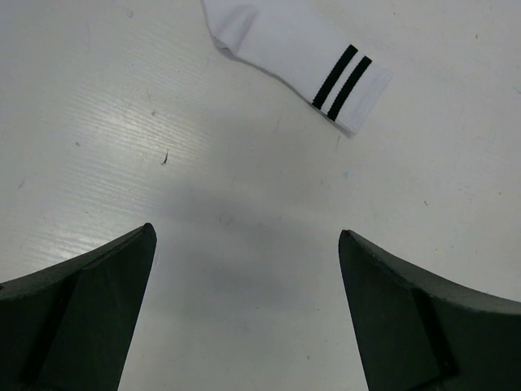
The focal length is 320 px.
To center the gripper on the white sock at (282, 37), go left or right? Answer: right
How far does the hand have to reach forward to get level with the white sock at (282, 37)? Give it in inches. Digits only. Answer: 8
